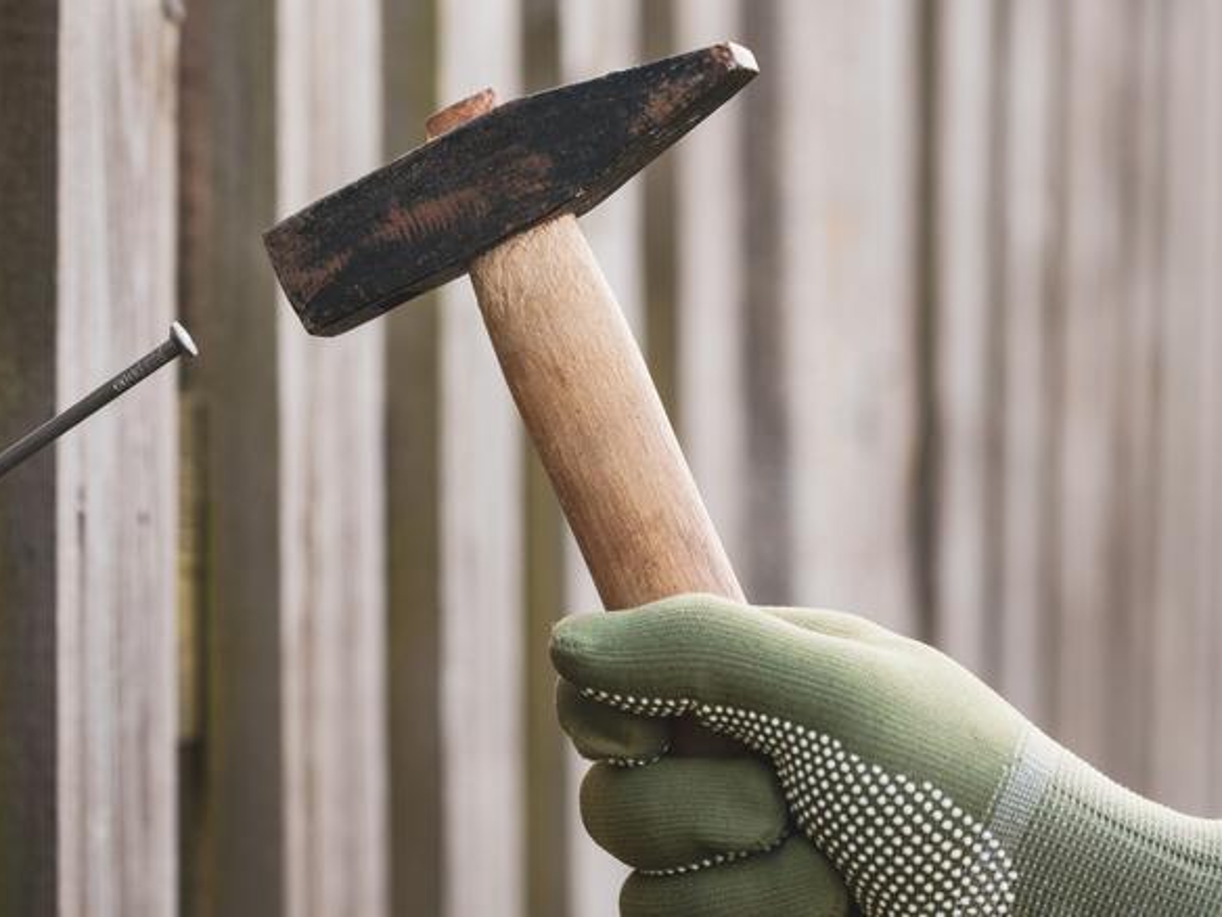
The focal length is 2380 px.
the hammer z-depth (m): 0.510
depth of the rusty hammer head near (488,187) (m): 0.505
the hammer handle near (599,419) z-depth (m): 0.508
